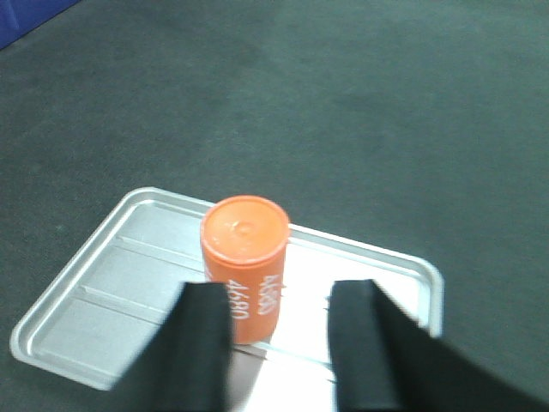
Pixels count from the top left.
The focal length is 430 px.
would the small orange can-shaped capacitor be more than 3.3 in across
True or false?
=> false
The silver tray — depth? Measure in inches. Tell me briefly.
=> Around 10.6 in.
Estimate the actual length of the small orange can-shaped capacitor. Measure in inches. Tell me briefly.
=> It's 3.4 in long.
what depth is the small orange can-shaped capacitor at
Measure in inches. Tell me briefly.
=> Somewhere near 8.5 in.
